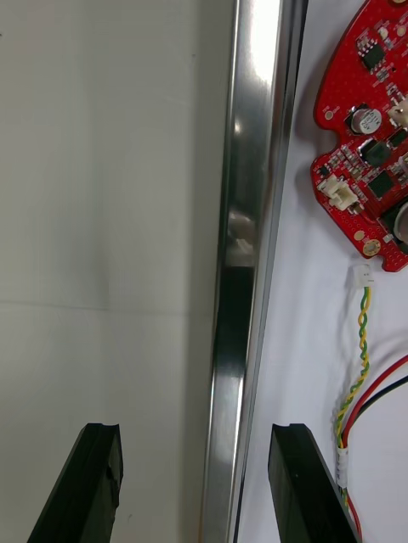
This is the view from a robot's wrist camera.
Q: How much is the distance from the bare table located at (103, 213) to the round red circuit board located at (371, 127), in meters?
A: approximately 0.085 meters
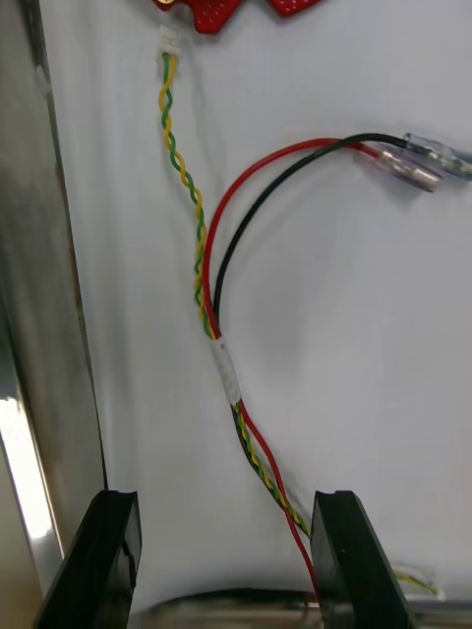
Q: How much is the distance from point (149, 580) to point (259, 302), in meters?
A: approximately 0.123 meters
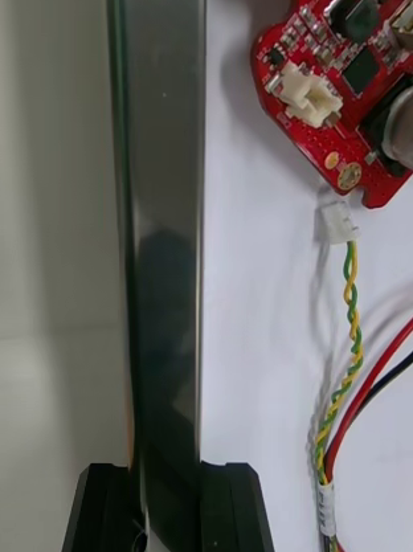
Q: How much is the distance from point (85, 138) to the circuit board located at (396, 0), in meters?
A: approximately 0.069 meters
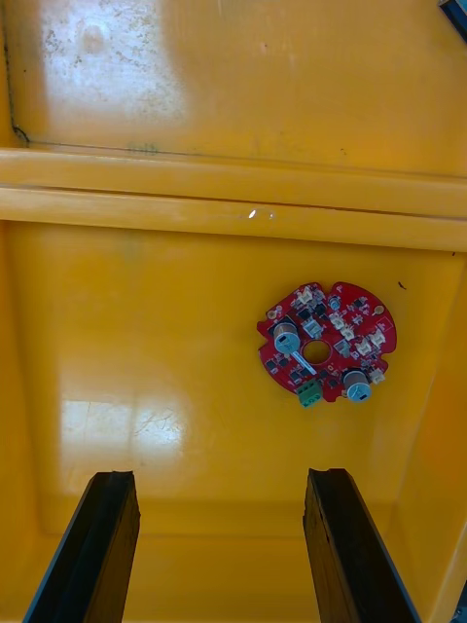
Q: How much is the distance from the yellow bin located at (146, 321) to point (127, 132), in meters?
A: approximately 0.118 meters
